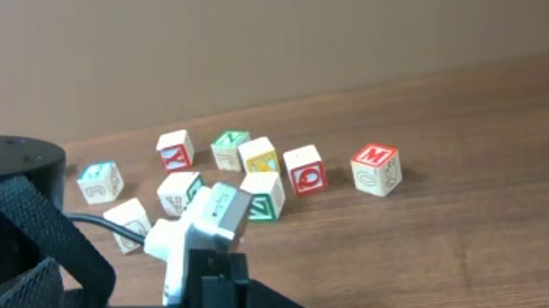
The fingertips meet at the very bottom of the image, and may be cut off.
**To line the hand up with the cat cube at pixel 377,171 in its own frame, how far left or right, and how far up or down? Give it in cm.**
right by 5.6cm, down by 15.0cm

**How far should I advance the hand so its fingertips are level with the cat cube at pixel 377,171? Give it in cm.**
28.8cm

